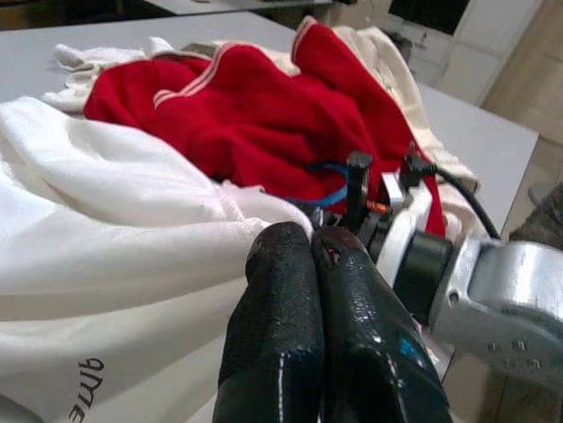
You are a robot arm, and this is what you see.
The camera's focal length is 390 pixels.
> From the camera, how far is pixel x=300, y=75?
34.4 cm
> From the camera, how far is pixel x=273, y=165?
27.6 cm
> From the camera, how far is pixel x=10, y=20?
102.3 cm
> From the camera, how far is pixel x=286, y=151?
28.0 cm
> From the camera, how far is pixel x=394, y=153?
35.1 cm
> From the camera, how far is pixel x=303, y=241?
8.3 cm
